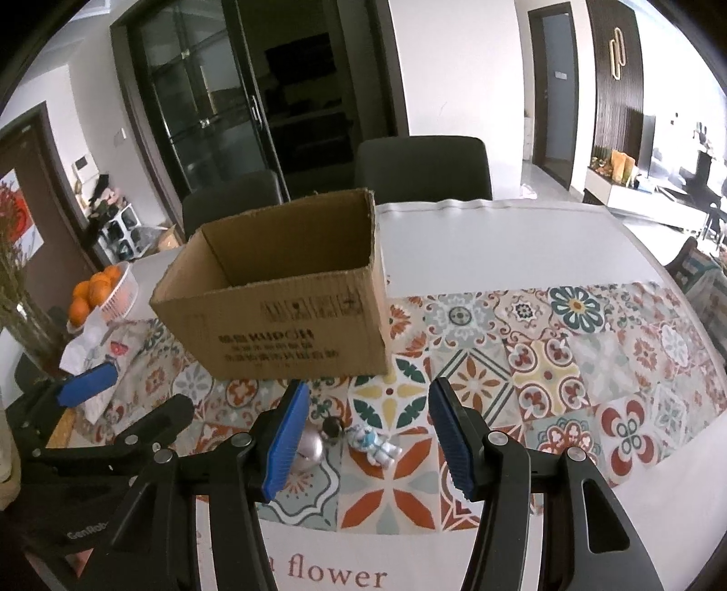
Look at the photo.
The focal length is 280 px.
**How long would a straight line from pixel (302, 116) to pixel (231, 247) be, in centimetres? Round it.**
247 cm

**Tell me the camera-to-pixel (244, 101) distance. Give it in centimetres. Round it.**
108 cm

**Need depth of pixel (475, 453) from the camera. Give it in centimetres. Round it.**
7 cm

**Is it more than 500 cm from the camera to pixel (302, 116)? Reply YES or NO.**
NO

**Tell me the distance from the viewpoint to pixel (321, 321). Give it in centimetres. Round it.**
23 cm

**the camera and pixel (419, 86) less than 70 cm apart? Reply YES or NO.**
NO

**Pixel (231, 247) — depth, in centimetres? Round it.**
34 cm

